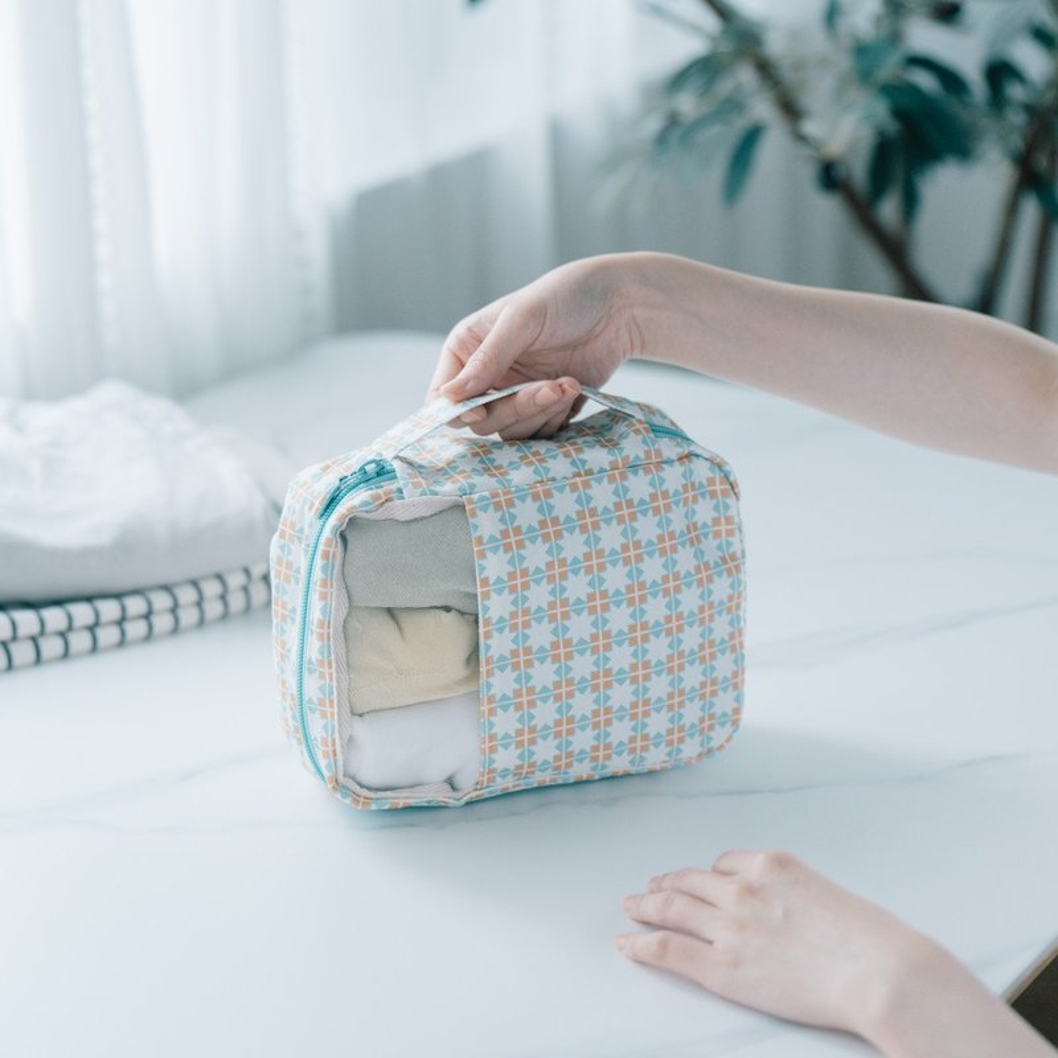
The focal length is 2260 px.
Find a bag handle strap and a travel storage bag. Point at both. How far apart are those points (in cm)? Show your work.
Bag handle strap: pixel (454, 411), depth: about 121.5 cm
Travel storage bag: pixel (509, 607), depth: about 118.3 cm
Difference across the image: about 10.9 cm
Depth difference = 121.5 - 118.3 = 3.2 cm
Total distance = sqrt(difference across the image^2 + depth difference^2) = sqrt(10.9^2 + 3.2^2) = 11.4 cm
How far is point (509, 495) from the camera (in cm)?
118.7
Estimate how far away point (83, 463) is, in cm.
156.8
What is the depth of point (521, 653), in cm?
118.9
